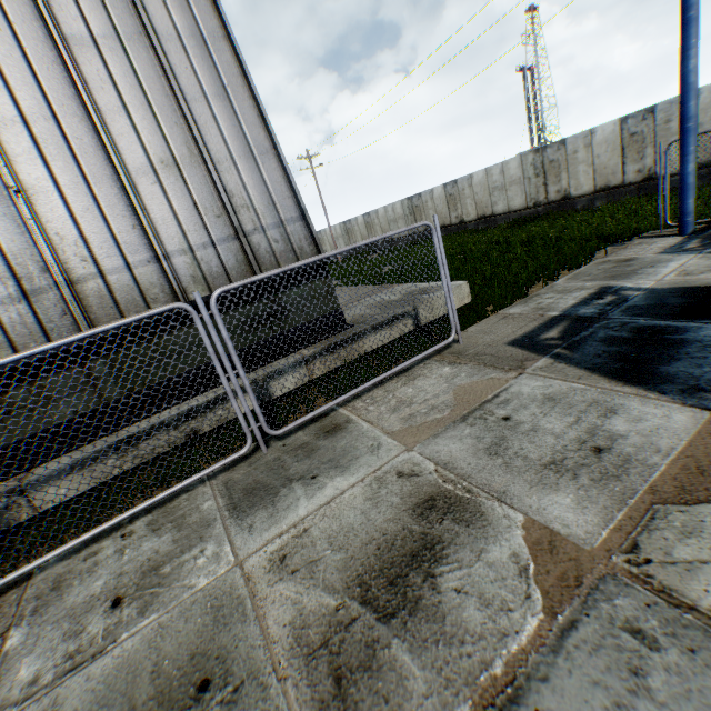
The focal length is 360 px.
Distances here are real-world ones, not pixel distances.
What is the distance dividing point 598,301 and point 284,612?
6710mm

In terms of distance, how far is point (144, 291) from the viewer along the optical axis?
19.7ft

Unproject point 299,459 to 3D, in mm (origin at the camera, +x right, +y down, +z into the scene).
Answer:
(-687, 1271, 4352)

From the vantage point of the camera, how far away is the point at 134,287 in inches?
234

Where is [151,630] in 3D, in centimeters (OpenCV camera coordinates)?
(-157, 211, 273)

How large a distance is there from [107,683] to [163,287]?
5.29 metres

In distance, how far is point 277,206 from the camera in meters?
7.10

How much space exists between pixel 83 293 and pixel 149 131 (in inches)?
121

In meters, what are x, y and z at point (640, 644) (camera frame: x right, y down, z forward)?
(1.47, 1.49, 1.83)

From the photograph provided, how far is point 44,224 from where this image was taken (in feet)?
18.0

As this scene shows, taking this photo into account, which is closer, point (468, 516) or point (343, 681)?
point (343, 681)

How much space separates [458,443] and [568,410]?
1.21 metres

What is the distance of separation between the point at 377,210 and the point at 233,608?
33.6 metres

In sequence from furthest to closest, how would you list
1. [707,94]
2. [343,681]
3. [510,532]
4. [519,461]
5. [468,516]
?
[707,94] → [519,461] → [468,516] → [510,532] → [343,681]

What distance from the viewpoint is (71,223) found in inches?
222

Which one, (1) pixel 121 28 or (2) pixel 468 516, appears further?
(1) pixel 121 28

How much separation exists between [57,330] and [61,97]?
376cm

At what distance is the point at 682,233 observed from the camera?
860 cm

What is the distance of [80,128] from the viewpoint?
5770 millimetres

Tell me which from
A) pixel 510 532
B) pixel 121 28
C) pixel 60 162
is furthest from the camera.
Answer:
pixel 121 28

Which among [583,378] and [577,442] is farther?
[583,378]

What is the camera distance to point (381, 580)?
2570 mm

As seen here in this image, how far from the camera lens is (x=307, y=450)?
4488mm
